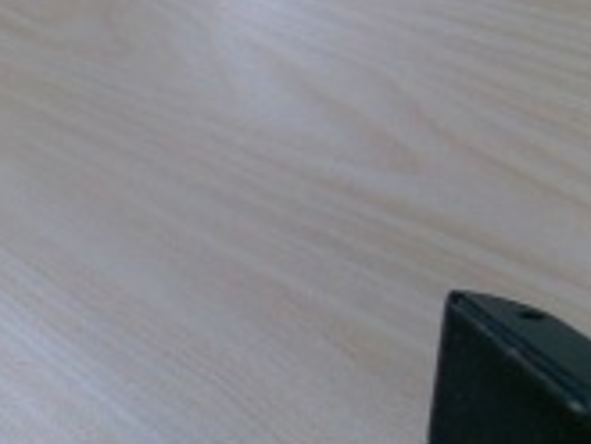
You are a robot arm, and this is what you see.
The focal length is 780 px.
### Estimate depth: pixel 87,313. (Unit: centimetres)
18

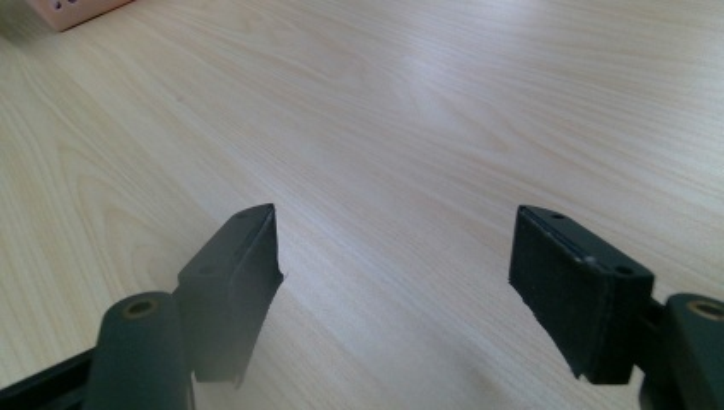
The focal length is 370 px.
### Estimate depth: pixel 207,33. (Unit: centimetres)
32

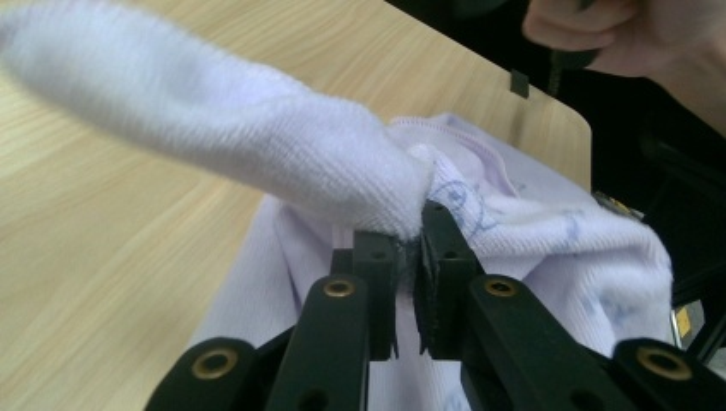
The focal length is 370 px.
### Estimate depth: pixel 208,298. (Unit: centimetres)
16

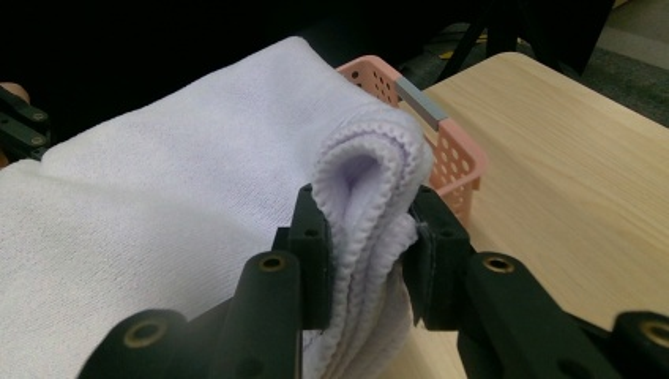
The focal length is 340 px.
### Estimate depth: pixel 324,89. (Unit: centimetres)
16

